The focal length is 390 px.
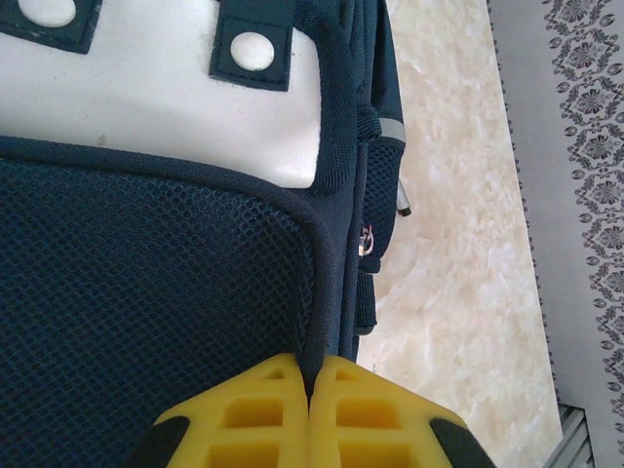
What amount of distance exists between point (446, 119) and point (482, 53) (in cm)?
13.9

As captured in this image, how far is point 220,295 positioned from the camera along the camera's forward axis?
0.096 m

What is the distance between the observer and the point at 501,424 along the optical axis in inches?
16.60

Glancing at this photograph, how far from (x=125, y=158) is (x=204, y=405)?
0.058 metres

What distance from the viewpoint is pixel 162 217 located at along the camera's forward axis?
0.306ft

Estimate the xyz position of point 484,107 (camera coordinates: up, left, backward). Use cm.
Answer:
(15.7, -21.6, -46.1)

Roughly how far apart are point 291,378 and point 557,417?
0.587 meters

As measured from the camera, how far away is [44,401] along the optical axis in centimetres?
8.7

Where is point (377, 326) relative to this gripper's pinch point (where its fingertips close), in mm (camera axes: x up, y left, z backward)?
(-39, -59, -224)

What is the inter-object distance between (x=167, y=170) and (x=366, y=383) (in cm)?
6.5

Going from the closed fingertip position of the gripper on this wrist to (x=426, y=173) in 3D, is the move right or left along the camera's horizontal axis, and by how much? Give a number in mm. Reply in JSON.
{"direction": "right", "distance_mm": 118}

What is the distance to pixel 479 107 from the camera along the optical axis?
0.455 m

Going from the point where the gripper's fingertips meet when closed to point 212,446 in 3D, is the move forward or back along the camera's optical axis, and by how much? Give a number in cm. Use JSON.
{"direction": "back", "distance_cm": 3.5}

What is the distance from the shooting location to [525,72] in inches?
21.15

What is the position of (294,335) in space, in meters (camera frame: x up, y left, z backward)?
(-0.022, 0.002, -0.085)

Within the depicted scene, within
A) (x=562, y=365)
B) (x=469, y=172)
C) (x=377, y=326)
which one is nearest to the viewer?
(x=377, y=326)

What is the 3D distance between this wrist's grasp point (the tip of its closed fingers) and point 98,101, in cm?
8.7

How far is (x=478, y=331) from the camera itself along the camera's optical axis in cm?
41.0

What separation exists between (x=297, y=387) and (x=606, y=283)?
59.2 centimetres

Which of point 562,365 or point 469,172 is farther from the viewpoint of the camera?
point 562,365

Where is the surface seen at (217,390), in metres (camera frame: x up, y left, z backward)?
(-0.030, 0.017, -0.074)

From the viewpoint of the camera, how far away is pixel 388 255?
1.095ft

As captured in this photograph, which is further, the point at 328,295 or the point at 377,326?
the point at 377,326

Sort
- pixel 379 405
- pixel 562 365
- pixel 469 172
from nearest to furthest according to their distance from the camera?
pixel 379 405 < pixel 469 172 < pixel 562 365

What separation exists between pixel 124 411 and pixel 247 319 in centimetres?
3.5

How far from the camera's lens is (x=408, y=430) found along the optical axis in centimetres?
6.1

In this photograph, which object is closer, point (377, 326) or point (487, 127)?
point (377, 326)
